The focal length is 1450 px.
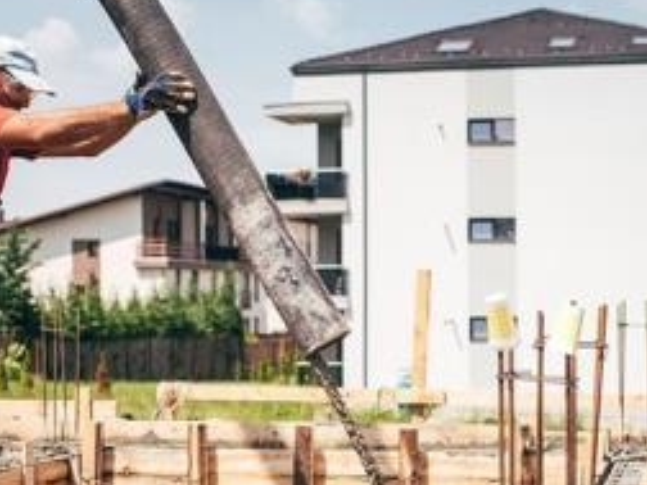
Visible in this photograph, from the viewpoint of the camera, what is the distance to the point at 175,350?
47239mm

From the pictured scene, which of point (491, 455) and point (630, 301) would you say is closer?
point (491, 455)

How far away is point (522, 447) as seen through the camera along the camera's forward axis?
1064 cm

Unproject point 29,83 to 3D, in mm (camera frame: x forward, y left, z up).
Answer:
(5191, 1039, 562)

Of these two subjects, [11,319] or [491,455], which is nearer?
[491,455]

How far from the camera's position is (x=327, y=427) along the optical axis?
40.7 ft

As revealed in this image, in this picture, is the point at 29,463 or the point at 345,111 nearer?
the point at 29,463

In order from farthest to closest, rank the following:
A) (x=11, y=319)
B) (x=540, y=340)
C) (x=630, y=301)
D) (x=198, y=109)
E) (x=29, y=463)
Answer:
1. (x=11, y=319)
2. (x=630, y=301)
3. (x=29, y=463)
4. (x=198, y=109)
5. (x=540, y=340)

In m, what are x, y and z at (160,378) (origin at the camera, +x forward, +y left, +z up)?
(45.77, 5.14, -4.30)

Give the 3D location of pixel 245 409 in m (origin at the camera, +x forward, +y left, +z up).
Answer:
(27.34, 1.48, -3.15)

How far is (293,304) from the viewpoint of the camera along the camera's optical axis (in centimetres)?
775

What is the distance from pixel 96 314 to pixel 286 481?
33.5 meters

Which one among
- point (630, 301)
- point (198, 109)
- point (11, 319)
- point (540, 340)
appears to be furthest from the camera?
point (11, 319)

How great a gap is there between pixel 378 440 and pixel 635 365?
24414 mm

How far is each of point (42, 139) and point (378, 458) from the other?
657 centimetres

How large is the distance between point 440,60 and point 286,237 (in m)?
28.8

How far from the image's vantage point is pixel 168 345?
4675 centimetres

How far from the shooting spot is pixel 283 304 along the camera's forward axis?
25.6 ft

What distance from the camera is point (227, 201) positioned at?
7679mm

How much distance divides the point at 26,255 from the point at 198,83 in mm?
38133

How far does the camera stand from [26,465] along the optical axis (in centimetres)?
1038

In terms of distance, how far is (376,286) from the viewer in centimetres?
3610

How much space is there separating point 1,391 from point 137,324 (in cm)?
1602
